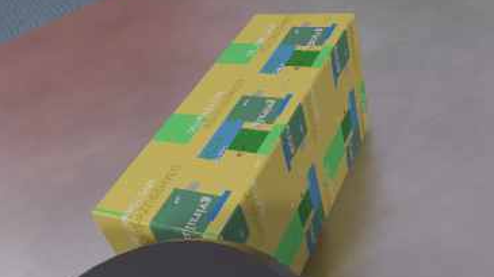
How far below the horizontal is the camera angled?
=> 37 deg
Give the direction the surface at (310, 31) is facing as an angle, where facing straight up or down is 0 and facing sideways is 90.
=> 0 deg
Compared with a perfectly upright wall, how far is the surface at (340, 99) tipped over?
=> 0 deg
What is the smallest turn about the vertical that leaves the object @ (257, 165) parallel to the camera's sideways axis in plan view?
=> 64 deg
